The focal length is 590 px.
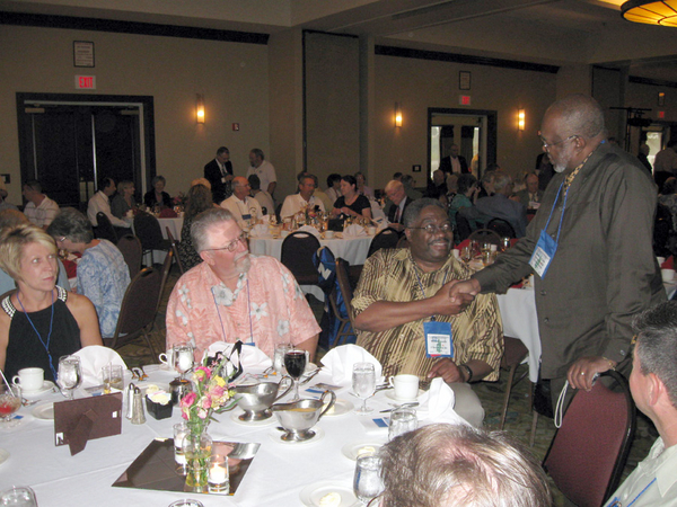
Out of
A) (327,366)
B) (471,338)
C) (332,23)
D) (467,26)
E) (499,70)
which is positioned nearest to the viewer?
(327,366)

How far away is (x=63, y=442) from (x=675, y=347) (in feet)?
5.30

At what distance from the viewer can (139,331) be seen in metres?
4.11

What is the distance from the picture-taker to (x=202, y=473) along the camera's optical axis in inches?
57.2

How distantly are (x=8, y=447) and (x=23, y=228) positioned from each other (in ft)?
4.20

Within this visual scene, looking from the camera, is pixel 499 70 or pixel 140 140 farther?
pixel 499 70

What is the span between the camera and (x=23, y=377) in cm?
208

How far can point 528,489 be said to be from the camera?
75cm

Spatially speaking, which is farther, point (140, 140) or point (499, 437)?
point (140, 140)

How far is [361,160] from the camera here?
12.2m

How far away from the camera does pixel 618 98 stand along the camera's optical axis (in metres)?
15.9

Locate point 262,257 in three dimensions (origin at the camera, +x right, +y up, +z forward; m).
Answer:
(-0.37, -0.02, 2.87)

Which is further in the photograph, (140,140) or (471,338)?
(140,140)

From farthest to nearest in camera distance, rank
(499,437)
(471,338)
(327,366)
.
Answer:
(471,338)
(327,366)
(499,437)

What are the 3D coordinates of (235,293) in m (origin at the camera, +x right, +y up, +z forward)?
(-0.48, -0.18, 2.74)

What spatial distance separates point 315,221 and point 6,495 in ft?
20.6

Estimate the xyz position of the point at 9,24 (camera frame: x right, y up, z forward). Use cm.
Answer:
(-522, 364, 942)

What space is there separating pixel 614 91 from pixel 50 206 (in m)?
14.1

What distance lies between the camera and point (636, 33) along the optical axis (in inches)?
547

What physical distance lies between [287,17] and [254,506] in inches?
414

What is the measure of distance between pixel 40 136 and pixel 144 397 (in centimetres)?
971

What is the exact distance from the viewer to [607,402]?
5.68ft

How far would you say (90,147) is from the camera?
1072cm
